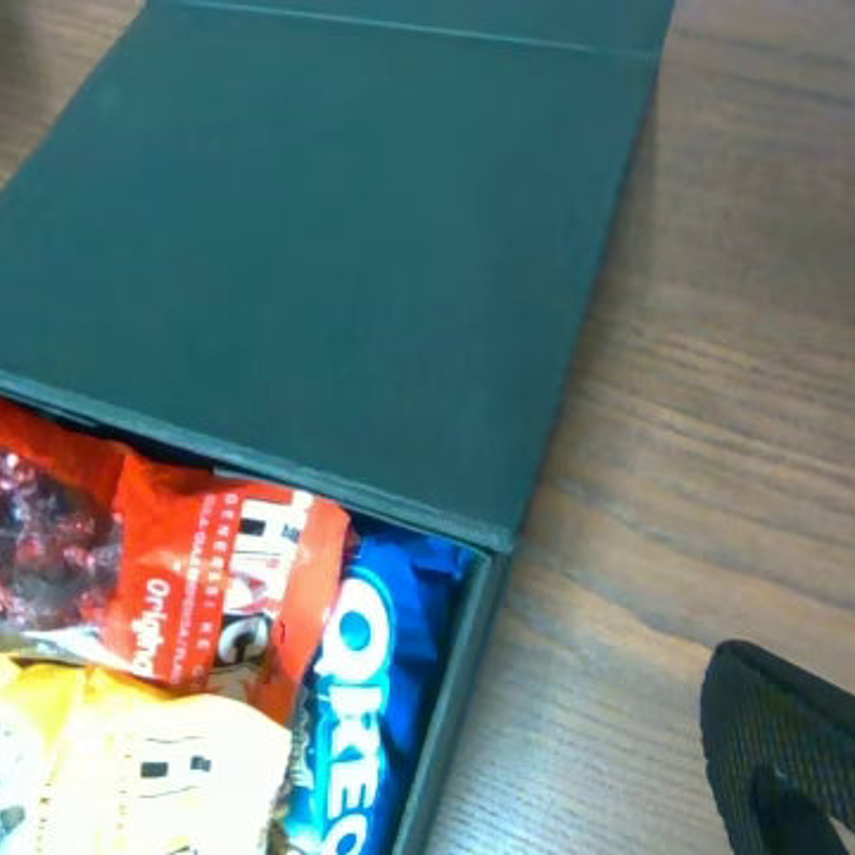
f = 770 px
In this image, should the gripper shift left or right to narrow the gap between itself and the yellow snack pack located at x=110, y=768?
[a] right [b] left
[b]
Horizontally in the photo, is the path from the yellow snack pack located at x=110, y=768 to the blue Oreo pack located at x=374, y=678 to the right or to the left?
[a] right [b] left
[a]
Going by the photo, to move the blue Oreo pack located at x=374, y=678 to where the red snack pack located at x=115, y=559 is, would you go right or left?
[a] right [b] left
[b]
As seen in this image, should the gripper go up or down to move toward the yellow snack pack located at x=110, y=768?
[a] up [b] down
[b]
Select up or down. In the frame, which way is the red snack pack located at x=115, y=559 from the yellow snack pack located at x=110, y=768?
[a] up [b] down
[a]
